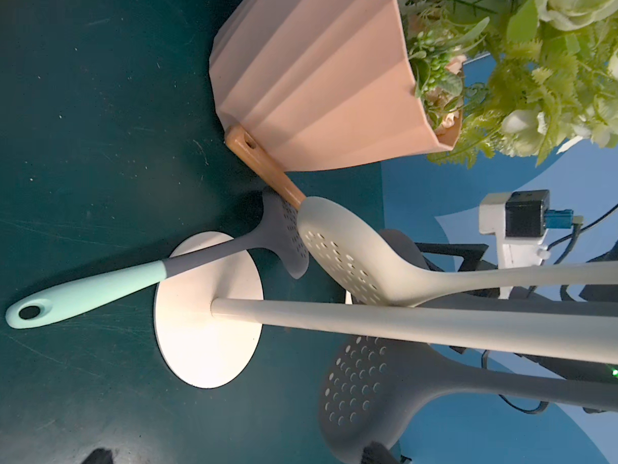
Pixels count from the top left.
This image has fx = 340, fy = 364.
- Check the photo: how much farther is the spot at column 502, row 207 than the spot at column 378, row 116? Spell it out.
- seven centimetres
- What's the distance to the cream utensil rack at pixel column 204, row 312 from the camera position? Spell it out.
- thirty centimetres
- Which is farther out, the spot at column 24, row 383 or the spot at column 134, row 109?
- the spot at column 134, row 109
